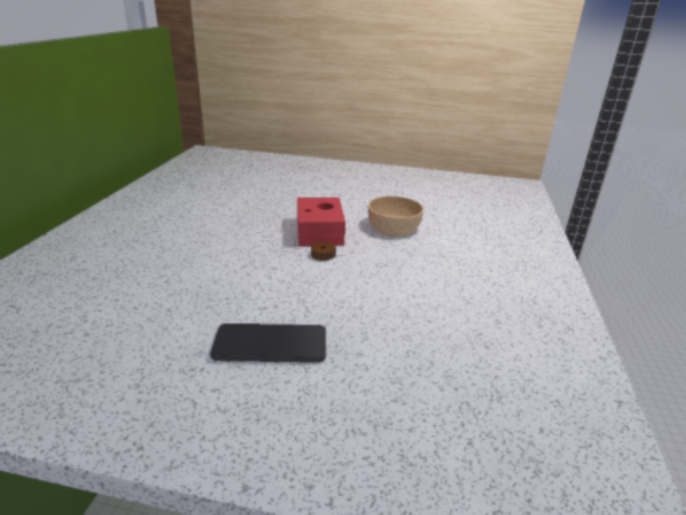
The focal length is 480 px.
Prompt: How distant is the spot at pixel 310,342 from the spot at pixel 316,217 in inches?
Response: 11.5 inches.

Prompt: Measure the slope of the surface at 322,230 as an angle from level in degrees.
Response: 90°.

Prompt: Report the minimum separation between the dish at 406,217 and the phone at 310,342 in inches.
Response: 11.6 inches.

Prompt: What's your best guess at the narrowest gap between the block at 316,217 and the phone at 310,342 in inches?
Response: 9.1 inches.

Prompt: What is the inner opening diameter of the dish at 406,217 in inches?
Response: 3.9 inches.

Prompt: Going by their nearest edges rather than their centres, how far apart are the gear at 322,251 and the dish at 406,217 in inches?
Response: 4.1 inches.

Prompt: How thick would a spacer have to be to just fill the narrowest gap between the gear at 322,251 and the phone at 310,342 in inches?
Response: 7.1 inches.

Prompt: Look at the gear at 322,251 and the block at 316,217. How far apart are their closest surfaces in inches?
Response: 0.4 inches.

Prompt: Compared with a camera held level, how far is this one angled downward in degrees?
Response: 29°.

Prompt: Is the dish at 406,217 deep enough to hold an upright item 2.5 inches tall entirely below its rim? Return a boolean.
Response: False

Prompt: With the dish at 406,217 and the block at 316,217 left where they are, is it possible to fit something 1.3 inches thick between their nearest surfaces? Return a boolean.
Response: True

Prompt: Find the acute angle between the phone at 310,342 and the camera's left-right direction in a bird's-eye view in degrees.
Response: 1°.

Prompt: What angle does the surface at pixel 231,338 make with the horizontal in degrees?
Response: 0°.

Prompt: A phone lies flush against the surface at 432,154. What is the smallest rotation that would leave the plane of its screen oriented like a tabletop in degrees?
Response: 90°.

